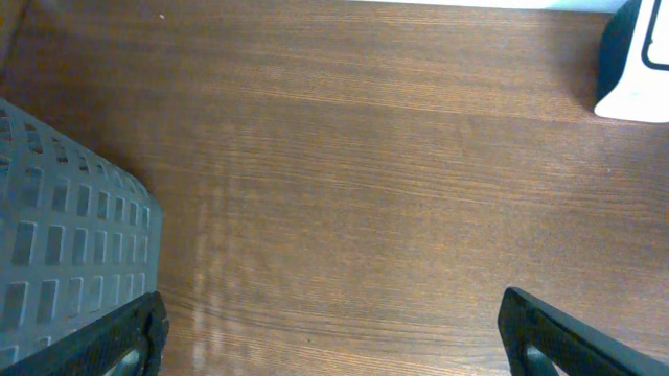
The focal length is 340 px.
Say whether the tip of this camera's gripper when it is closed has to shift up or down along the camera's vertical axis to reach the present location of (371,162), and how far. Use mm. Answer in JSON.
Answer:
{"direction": "up", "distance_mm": 65}

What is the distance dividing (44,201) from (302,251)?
23.3 cm

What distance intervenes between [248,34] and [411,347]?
16.98 inches

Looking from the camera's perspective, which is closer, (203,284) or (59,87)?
(203,284)

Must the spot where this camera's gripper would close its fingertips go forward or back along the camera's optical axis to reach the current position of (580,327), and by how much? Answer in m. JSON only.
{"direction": "back", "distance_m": 0.023}

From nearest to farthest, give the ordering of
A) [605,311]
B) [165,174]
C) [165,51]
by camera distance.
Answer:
[605,311] → [165,174] → [165,51]

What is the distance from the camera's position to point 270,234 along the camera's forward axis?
1.283ft

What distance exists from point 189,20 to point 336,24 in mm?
203

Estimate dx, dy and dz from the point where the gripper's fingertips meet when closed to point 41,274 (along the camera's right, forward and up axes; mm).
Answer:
(-194, 126, -22)

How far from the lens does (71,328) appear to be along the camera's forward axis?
248mm

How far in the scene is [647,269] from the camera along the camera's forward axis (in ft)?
1.15

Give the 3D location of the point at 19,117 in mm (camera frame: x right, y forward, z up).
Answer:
(-210, 223, 48)

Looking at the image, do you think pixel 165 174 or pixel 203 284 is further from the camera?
pixel 165 174

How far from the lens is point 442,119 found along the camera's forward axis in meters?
0.40

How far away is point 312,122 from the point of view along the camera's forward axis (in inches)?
16.40

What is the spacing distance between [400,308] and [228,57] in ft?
1.24

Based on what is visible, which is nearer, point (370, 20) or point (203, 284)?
point (203, 284)

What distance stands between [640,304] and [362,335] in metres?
0.29

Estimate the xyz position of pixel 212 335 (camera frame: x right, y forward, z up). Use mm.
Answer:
(-136, 372, -162)

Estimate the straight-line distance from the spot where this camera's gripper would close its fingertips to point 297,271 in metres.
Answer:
0.29

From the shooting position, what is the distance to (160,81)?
0.45 metres

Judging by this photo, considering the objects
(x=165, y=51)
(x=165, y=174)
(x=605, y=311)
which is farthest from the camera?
(x=165, y=51)

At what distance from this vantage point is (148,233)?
0.37 metres

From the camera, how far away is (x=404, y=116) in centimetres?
40.9

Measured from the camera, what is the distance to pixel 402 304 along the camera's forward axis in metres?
0.36

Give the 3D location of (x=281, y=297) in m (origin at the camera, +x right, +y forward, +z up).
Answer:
(-0.060, 0.375, -0.119)

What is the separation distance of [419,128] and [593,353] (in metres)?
0.36
